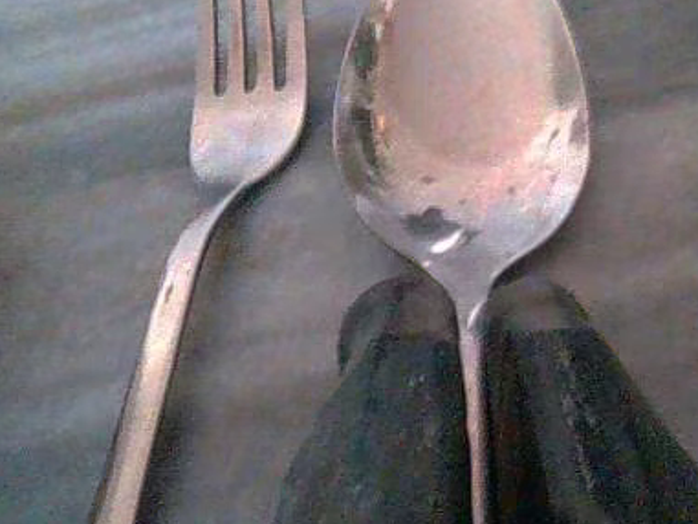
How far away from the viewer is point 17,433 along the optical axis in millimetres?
106

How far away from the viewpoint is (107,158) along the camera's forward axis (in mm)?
140

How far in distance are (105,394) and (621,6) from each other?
0.11 m

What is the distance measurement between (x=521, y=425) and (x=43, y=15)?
0.16 m

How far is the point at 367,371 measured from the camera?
0.08m

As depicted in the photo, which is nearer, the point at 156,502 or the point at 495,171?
the point at 156,502

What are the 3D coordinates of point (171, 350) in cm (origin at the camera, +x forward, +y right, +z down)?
(10.8, -2.5, 1.3)

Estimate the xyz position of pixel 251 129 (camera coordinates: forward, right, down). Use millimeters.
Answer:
(131, -16, -23)

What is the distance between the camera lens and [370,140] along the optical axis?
0.398ft

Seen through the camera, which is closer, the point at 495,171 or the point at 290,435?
the point at 290,435

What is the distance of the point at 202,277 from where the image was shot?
11.5cm

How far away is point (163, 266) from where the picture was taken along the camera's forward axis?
0.388ft

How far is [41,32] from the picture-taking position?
17.7 cm

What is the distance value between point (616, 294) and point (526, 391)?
2.7cm

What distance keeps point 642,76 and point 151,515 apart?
0.10 metres

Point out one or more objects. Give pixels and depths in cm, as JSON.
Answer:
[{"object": "spoon", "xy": [466, 98], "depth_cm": 11.9}]

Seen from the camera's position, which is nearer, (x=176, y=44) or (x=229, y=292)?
(x=229, y=292)

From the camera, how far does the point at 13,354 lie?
0.380 feet
